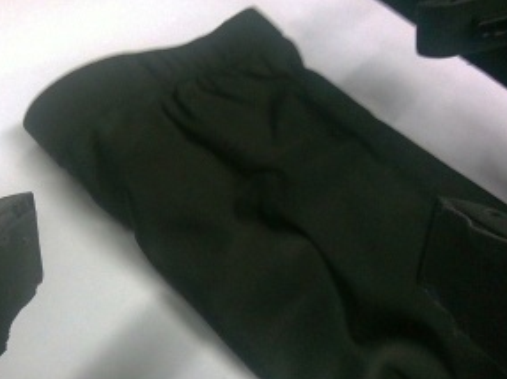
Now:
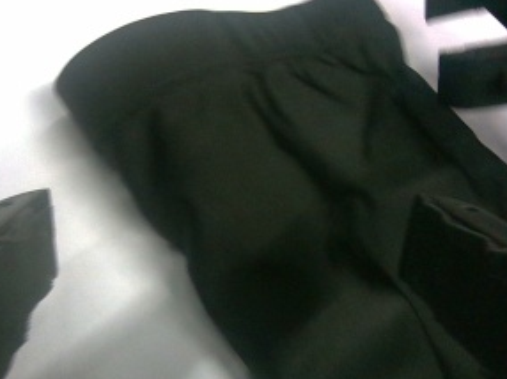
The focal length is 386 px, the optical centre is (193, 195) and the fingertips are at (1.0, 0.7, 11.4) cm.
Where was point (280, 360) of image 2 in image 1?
[215, 300]
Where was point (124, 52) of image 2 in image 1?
[69, 91]
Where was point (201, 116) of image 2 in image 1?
[133, 127]
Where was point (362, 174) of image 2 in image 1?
[273, 155]
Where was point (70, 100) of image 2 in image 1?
[34, 130]
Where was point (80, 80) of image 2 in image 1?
[40, 115]
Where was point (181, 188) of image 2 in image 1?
[123, 181]
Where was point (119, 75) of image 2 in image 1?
[67, 106]
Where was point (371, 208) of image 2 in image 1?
[281, 179]
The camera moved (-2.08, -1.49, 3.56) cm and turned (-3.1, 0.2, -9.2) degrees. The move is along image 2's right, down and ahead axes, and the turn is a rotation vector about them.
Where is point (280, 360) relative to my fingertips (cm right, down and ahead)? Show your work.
Same point in image 1: (215, 300)
Lens distortion: small
Corrected for the turn = (215, 300) rotated by (3.1, -0.2, 9.2) degrees = (198, 280)
Shift in x = 198 - 280 = -82 px
Pixels from centre = 198 - 193 = 5 px
Depth = (focal length * move right - pixels from centre * move ahead) / shift = (386 * (-2.08) - 5 * 3.56) / (-82) = (-802.88 - 17.8) / (-82) = -820.68 / (-82) = 10.0 cm
Right of the camera = (x - centre x) * depth / focal length = (280 - 193) * 10.0 / 386 = 2.3 cm
Down from the camera = (y - centre y) * depth / focal length = (360 - 195) * 10.0 / 386 = 4.3 cm
From the fingertips = (right, down, depth) - fingertips = (2.3, 4.3, 10.0) - (1.0, 0.7, 11.4) = (1.3, 3.6, -1.4) cm
Would closing now pinch that exact spot? no
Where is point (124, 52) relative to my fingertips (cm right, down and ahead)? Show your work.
Same point in image 1: (69, 91)
Lens distortion: small
Corrected for the turn = (69, 91) rotated by (3.1, -0.2, 9.2) degrees = (86, 49)
Shift in x = 86 - 124 = -38 px
Pixels from centre = 86 - 193 = -107 px
Depth = (focal length * move right - pixels from centre * move ahead) / shift = (386 * (-2.08) - (-107) * 3.56) / (-38) = (-802.88 - (-380.92)) / (-38) = -421.96 / (-38) = 11.1 cm
Right of the camera = (x - centre x) * depth / focal length = (124 - 193) * 11.1 / 386 = -2.0 cm
Down from the camera = (y - centre y) * depth / focal length = (52 - 195) * 11.1 / 386 = -4.1 cm
From the fingertips = (right, down, depth) - fingertips = (-2.0, -4.1, 11.1) - (1.0, 0.7, 11.4) = (-3.0, -4.8, -0.3) cm
Would closing now pinch that exact spot? no
